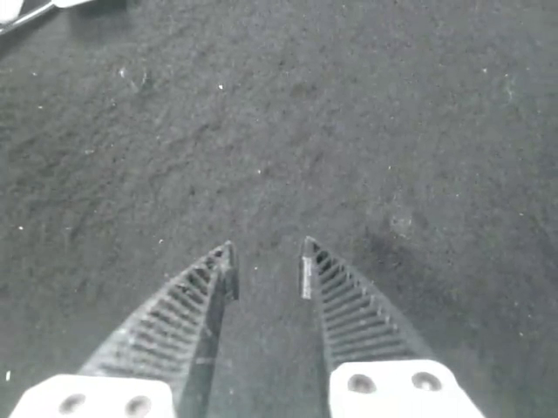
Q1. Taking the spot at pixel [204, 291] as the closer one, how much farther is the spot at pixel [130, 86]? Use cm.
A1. 7.4 cm

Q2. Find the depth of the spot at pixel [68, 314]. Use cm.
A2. 16.2 cm

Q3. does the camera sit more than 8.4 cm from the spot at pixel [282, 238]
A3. Yep

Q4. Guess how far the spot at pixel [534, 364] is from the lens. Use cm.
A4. 16.1 cm

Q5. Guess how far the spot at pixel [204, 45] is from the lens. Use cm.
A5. 18.8 cm

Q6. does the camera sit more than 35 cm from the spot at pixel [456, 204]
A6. Nope

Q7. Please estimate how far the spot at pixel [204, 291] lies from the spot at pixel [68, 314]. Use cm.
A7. 8.7 cm

